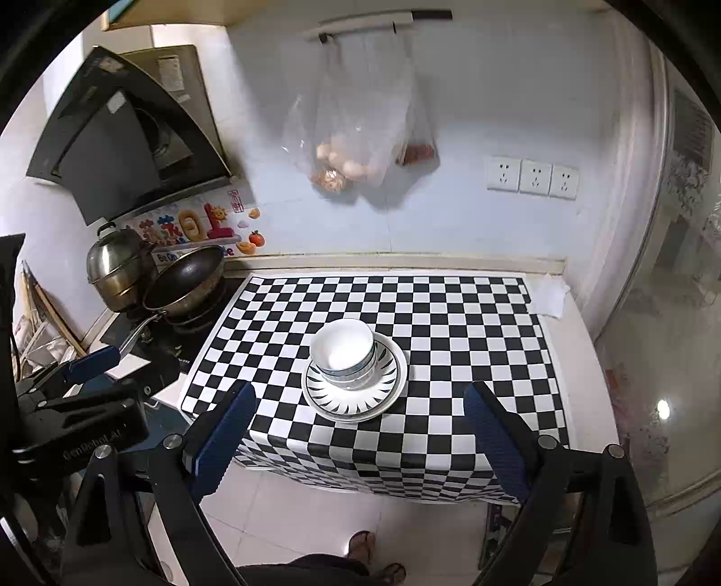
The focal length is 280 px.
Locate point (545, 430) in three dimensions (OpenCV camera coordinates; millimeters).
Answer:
(347, 232, 394)

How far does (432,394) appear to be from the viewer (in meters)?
0.505

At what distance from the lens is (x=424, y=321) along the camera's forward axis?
648 millimetres

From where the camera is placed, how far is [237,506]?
97.8cm

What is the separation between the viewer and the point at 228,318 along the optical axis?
761 millimetres

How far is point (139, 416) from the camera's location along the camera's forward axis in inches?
3.38

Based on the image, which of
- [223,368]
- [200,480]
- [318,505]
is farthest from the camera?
[318,505]

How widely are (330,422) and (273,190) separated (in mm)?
628

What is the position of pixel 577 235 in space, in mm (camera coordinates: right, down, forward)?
(629, -201, 600)

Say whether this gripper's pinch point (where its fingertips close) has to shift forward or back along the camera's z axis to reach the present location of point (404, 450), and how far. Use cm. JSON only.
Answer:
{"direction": "forward", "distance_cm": 30.2}

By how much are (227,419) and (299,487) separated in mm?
1259

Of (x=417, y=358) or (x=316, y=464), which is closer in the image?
(x=316, y=464)

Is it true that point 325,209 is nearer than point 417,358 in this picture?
No

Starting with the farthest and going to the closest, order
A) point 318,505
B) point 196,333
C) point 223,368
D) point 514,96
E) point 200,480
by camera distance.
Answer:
point 318,505 > point 196,333 > point 223,368 > point 514,96 > point 200,480

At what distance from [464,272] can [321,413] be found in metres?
0.552

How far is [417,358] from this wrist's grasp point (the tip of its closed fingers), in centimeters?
46.7

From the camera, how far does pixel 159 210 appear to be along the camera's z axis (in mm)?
837

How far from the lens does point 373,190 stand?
680 millimetres

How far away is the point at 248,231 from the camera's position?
2.781 ft

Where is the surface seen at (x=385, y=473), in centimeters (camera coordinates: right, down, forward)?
(5.2, 32.1, 46.4)

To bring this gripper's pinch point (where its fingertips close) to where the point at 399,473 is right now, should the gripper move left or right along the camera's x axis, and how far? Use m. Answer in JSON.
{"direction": "right", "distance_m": 0.076}

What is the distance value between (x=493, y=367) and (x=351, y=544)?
92.5 centimetres

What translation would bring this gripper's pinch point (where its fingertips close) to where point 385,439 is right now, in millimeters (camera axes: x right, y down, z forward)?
(45, 201, 323)

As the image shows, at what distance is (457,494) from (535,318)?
461mm

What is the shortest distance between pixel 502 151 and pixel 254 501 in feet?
5.249

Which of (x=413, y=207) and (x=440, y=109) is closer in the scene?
(x=440, y=109)

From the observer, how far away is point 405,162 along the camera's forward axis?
562mm
